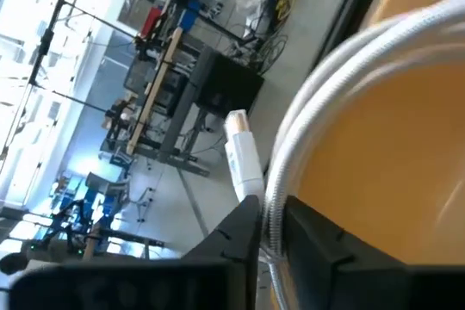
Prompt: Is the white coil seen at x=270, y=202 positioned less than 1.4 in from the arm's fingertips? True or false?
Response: true

